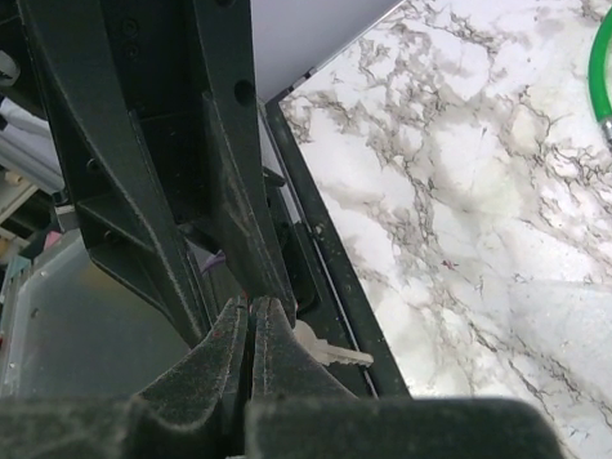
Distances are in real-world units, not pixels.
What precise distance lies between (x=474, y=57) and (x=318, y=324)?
12.40 inches

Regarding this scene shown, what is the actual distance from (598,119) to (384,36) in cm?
30.4

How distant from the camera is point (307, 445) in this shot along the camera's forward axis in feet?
0.10

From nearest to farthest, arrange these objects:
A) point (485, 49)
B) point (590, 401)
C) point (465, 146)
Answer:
point (590, 401) → point (465, 146) → point (485, 49)

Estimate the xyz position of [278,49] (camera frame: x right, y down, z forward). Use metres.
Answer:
(-0.038, -0.250, 0.708)

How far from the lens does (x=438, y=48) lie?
1.859 feet

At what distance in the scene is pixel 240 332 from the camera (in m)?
0.11

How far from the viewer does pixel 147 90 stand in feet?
0.59

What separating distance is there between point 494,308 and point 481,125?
18.3cm

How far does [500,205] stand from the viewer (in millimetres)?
426

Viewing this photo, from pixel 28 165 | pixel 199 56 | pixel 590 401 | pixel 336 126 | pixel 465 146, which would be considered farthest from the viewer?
pixel 28 165

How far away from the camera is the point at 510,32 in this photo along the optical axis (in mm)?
518

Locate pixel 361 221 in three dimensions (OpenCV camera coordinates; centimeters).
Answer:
(5.4, -0.8, 50.4)

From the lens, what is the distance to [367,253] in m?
0.48

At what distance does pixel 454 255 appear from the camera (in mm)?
427

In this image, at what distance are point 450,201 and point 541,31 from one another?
0.642 feet

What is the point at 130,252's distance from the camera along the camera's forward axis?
0.19 meters

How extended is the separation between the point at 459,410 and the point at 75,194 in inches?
6.97

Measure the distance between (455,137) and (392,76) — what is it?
138mm

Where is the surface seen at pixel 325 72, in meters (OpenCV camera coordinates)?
(0.025, -0.205, 0.668)

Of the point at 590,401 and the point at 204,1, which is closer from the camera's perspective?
the point at 204,1

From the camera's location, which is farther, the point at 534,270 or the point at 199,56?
the point at 534,270

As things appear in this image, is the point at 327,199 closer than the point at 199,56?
No
